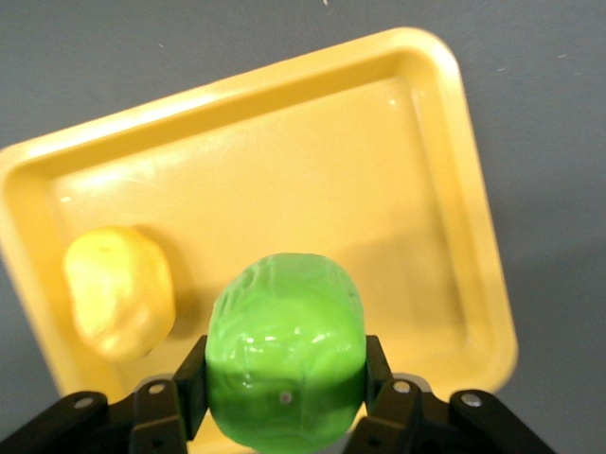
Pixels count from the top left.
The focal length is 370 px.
Determine the length of the potato. Report lengths in m. Digits only.
=> 0.088
Does the potato or the apple sit farther from the camera?
=> potato
Quick one: depth of the tray? Report lengths in m. Digits only.
=> 0.269
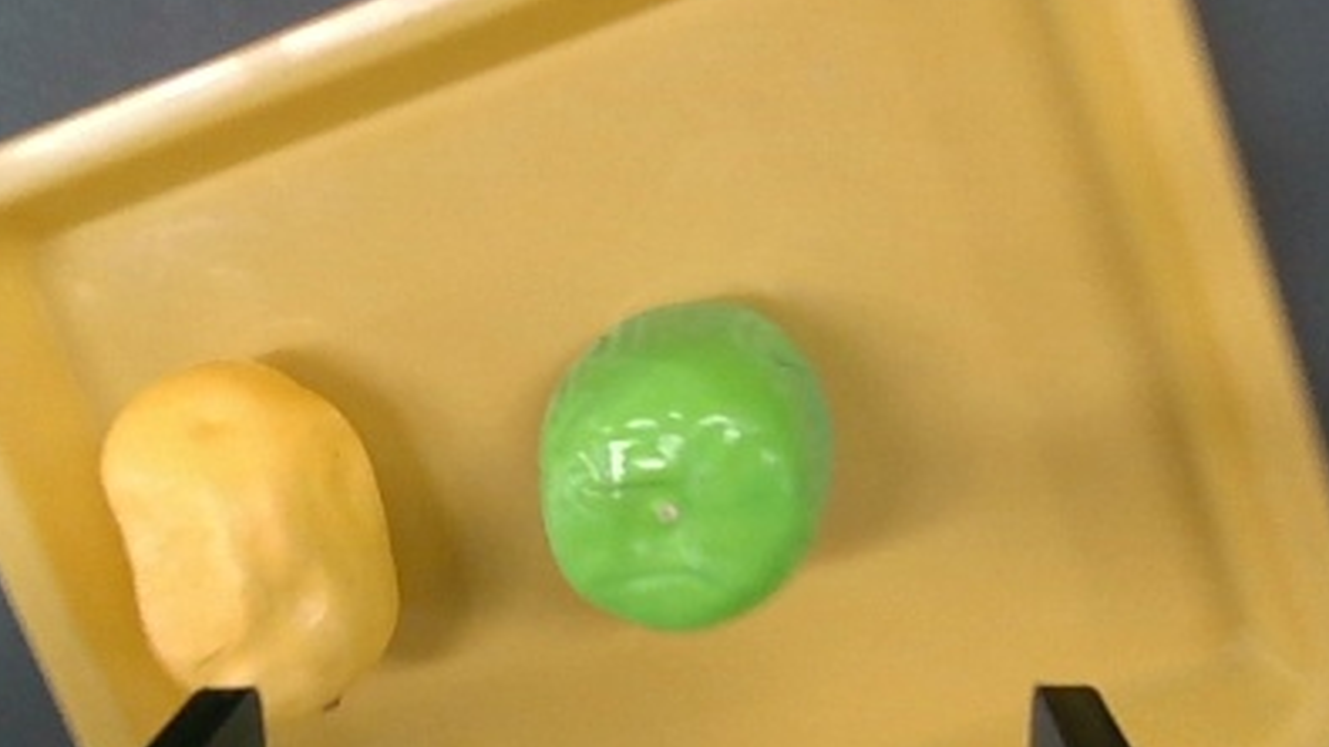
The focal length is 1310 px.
Quick one: depth of the apple? Report lengths in m. Digits only.
=> 0.267
